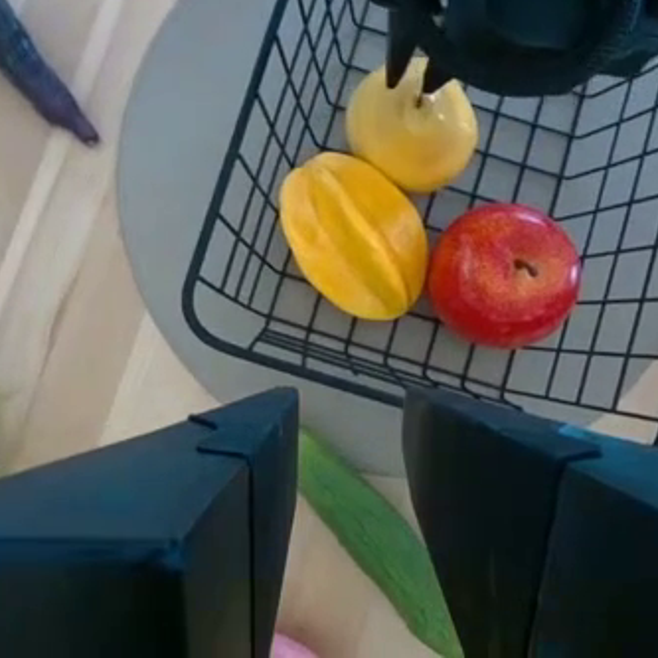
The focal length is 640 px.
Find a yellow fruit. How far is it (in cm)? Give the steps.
Pixel: (354, 230)
Edge pixels: (290, 173), (416, 299)
Span in pixels = sqrt((416 - 290)^2 + (299 - 173)^2) = 178 px
Real span: about 10.0 cm
Distance from the camera = focal length * real span / span in pixels = 640 * 10.0 / 178 = 36.0 cm
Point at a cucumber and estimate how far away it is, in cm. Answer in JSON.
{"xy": [376, 536], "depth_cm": 36.1}
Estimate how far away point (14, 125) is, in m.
0.41
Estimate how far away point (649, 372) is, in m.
0.41
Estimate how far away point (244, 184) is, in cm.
41.0
